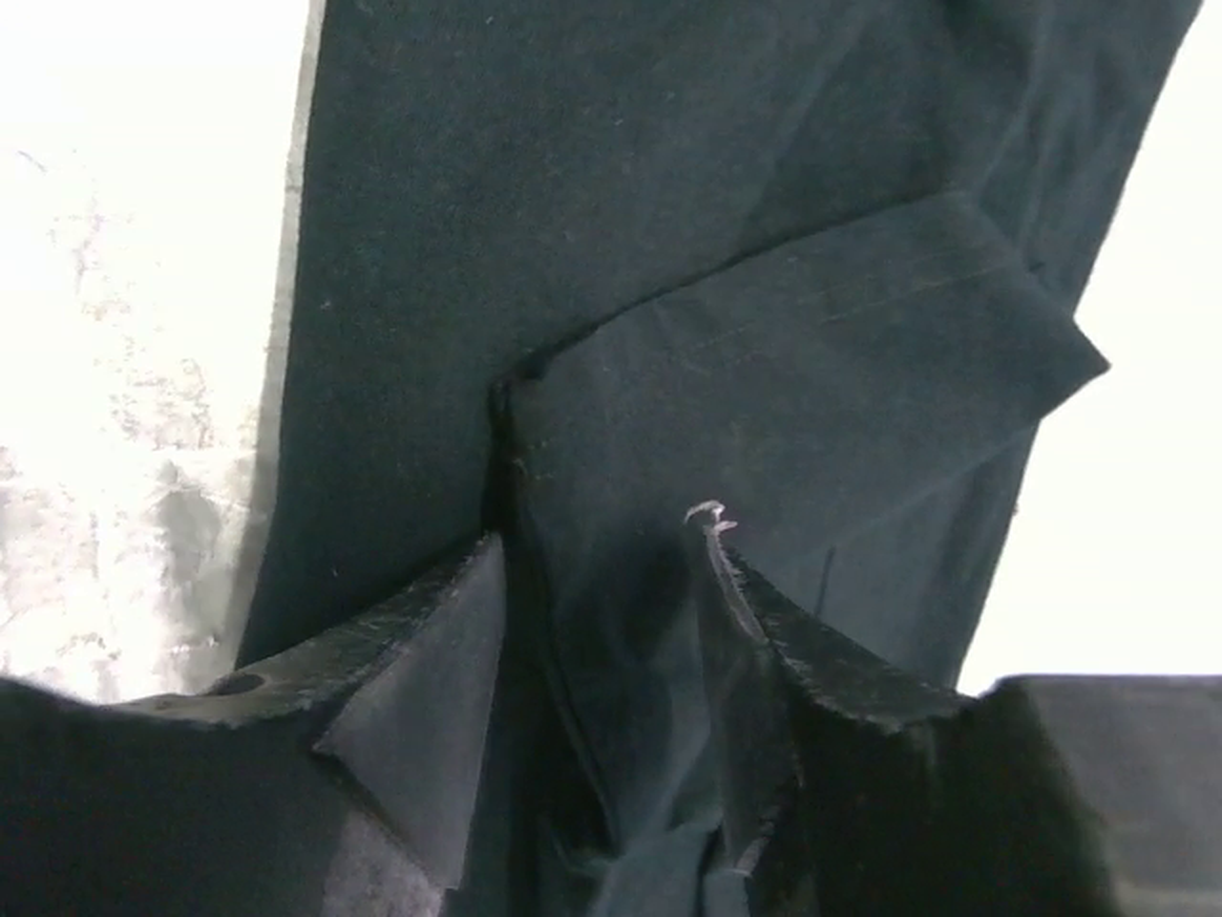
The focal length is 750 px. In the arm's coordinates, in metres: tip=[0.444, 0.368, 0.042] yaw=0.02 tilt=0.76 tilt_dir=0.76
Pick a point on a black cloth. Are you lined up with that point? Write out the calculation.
Black cloth: at (646, 258)
Spot straight below the gripper: (599, 547)
Offset right in the image ≈ 0.020 m
Offset up in the image ≈ 0.053 m
Image right, in the arm's axes = (cos(yaw), sin(yaw)) = (cos(0.02), sin(0.02)) = (1.000, 0.020)
Image up, in the arm's axes = (-sin(yaw), cos(yaw)) = (-0.020, 1.000)
Move = offset right × image right + offset up × image up = 0.020 × (1.000, 0.020) + 0.053 × (-0.020, 1.000) = (0.019, 0.053) m
Goal = tip + move = (0.444, 0.368) + (0.019, 0.053) = (0.463, 0.421) m
Length of the move = √(0.019² + 0.053²) = 0.056 m
Lined up (within 0.02 m)? 0.056 ≥ 0.02, so no
